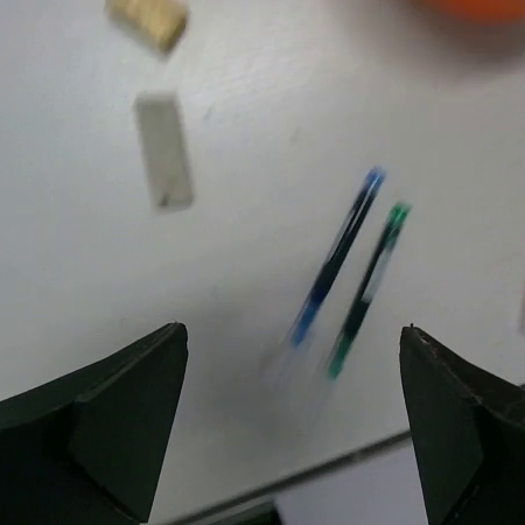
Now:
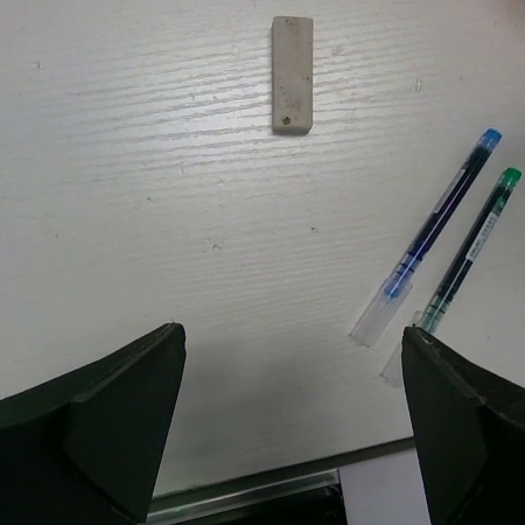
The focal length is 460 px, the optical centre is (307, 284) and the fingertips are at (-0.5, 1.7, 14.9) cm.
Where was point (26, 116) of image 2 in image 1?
out of view
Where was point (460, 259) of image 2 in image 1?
[359, 297]
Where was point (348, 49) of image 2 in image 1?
[219, 109]
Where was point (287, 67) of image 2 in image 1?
[157, 146]
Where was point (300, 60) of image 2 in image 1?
[168, 138]
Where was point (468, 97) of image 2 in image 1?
[348, 139]
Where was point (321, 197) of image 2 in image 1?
[216, 259]
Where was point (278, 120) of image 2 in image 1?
[158, 198]
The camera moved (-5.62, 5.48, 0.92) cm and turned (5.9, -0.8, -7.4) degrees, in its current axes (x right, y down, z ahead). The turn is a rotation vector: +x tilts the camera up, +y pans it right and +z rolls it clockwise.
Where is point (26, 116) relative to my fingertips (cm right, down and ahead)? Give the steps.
Same point in image 1: out of view, so can't triangulate
Depth ≈ 22.5 cm
Right of the camera ≈ -14.0 cm
Down from the camera ≈ -8.4 cm
Offset = (right, down, depth) - fingertips = (-14.0, -8.4, 22.5) - (-0.5, 1.7, 14.9) = (-13.5, -10.1, 7.6) cm
Would closing now pinch that exact spot? no
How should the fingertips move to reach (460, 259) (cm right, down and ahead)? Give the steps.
Same point in image 1: (359, 297)
Lens distortion: small
Without the rotation = (359, 297) rotated by (-5.9, 0.8, 7.4) degrees = (361, 352)
Shift in x = 361 - 460 = -99 px
Pixels from centre = 361 - 307 = 54 px
Depth = (focal length · move right - pixels from centre · move ahead) / shift = (460 · (-5.62) - 54 · 0.92) / (-99) = (-2585.2 - 49.68) / (-99) = -2634.88 / (-99) = 26.6 cm
Right of the camera = (x - centre x) · depth / focal length = (460 - 307) · 26.6 / 460 = 8.8 cm
Down from the camera = (y - centre y) · depth / focal length = (259 - 284) · 26.6 / 460 = -1.4 cm
Offset = (right, down, depth) - fingertips = (8.8, -1.4, 26.6) - (-0.5, 1.7, 14.9) = (9.3, -3.1, 11.7) cm
Would closing now pinch that exact spot? no
